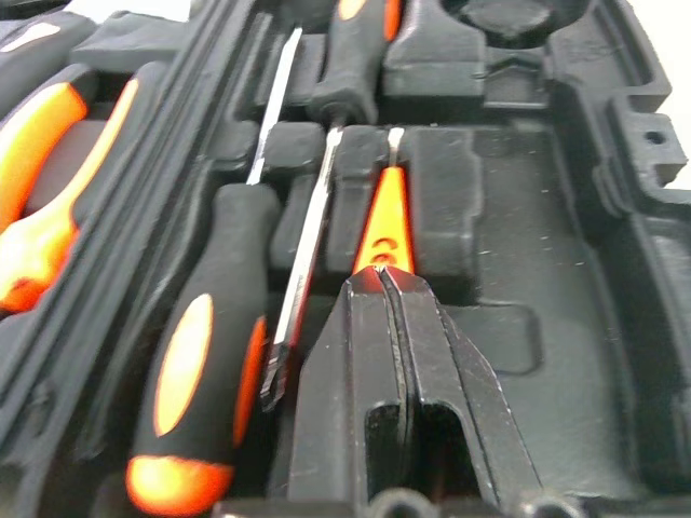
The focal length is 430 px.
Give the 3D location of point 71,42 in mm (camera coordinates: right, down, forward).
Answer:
(-111, -89, 172)

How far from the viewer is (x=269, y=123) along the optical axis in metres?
0.140

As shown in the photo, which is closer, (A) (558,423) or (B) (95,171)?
(A) (558,423)

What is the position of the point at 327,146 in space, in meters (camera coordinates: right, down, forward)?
(-0.005, -0.035, 0.130)

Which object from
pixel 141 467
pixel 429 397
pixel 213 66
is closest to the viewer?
pixel 429 397

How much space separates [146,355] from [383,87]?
0.370ft

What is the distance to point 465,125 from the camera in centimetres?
15.1

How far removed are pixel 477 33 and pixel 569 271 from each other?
0.299 ft

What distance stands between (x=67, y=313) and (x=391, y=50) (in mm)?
129

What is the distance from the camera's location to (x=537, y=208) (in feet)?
0.424

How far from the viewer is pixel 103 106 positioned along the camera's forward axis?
16.3 centimetres

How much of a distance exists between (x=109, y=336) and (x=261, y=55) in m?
0.117

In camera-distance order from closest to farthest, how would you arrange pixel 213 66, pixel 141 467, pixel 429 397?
pixel 429 397 < pixel 141 467 < pixel 213 66

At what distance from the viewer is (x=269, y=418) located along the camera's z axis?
0.093m

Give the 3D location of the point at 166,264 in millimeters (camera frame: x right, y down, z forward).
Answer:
(-45, 1, 108)

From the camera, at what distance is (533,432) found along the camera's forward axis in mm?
93

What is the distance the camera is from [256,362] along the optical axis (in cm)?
9.7

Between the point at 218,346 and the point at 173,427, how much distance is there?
18mm

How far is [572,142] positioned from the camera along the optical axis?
5.16 inches

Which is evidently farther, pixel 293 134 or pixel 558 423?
pixel 293 134

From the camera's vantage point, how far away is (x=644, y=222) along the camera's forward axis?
0.104 metres

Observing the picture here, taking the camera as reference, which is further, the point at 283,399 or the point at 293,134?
the point at 293,134
